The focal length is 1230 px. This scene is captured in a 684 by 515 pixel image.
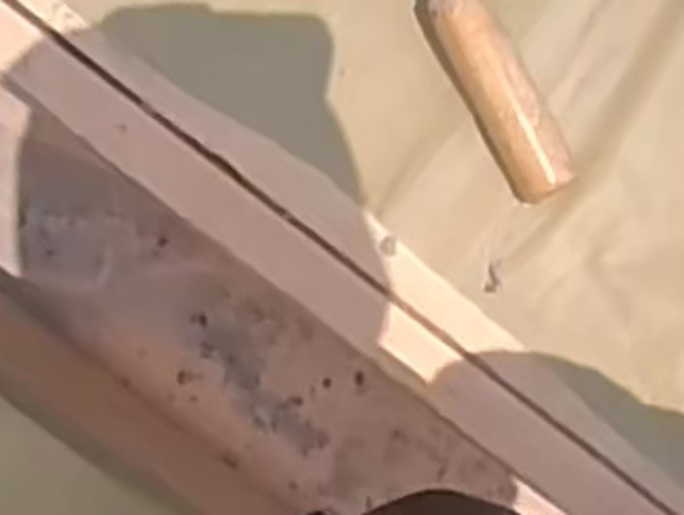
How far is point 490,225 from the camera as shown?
0.642 meters

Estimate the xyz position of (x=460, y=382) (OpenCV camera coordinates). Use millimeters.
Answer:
(63, 65, 644)

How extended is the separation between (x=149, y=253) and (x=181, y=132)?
0.796 feet

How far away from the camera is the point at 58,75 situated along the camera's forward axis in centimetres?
68.2

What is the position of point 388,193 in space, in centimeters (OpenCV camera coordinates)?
(2.5, -3.3, 64.7)

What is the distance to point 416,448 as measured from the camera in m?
0.866

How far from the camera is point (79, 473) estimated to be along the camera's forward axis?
0.660m

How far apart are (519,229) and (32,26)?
0.915 ft

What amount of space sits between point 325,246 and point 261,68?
0.203 m

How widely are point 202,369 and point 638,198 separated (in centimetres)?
37.7

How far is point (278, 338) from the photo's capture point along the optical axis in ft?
2.896

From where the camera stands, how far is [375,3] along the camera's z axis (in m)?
0.655

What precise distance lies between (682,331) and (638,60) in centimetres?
14.6

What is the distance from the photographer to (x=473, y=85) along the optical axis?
2.010 ft

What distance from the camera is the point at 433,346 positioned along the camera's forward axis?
25.41 inches

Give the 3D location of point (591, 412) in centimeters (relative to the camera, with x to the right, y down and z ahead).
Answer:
(13.1, 8.1, 63.3)

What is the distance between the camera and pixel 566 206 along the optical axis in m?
0.636
